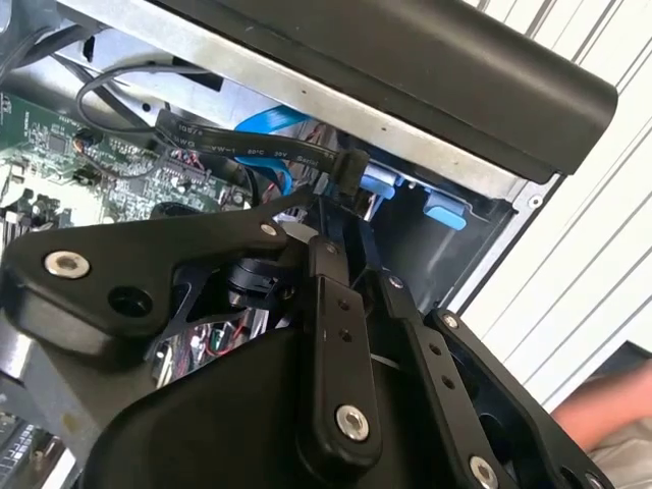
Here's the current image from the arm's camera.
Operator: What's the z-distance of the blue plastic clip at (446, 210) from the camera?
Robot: Around 15.3 cm.
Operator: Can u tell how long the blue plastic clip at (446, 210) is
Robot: Around 1.6 cm.
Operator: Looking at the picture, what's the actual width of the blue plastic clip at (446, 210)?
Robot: Around 1.1 cm.
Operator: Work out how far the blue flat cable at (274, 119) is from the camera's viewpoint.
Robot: Around 13.8 cm.
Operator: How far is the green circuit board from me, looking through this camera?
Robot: Around 29.1 cm.
